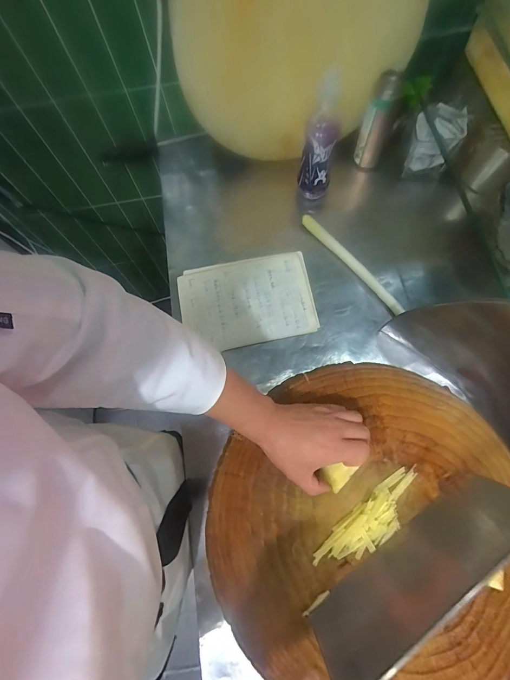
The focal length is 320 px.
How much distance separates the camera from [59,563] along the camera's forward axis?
212mm

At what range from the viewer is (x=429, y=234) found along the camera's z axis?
81.0cm

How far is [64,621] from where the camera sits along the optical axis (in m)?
0.210

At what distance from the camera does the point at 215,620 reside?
0.520 meters

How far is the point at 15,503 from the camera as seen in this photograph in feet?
0.592

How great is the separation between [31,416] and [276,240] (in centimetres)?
55.0

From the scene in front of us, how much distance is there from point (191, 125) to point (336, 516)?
98.1cm

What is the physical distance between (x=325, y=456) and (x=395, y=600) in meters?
0.138

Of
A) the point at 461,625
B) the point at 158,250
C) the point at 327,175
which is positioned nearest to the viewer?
the point at 461,625

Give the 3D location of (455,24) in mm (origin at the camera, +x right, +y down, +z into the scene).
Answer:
(359, -564, 581)

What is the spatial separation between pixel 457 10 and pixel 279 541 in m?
0.897

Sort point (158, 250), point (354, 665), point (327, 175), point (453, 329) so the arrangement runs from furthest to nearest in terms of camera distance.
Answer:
1. point (158, 250)
2. point (327, 175)
3. point (453, 329)
4. point (354, 665)

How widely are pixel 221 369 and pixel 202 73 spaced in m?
0.645

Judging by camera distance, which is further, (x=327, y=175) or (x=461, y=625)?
(x=327, y=175)

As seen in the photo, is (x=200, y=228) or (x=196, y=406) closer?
(x=196, y=406)

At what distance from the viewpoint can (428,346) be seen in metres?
0.592

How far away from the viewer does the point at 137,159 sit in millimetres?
768

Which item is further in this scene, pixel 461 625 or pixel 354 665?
pixel 461 625

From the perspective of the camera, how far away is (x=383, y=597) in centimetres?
30.3

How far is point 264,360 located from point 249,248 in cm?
23.4

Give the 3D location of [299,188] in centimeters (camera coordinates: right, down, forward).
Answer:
(9.6, -33.0, 70.8)

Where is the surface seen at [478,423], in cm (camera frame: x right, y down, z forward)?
(30.1, 11.3, 43.8)

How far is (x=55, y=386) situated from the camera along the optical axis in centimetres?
29.5
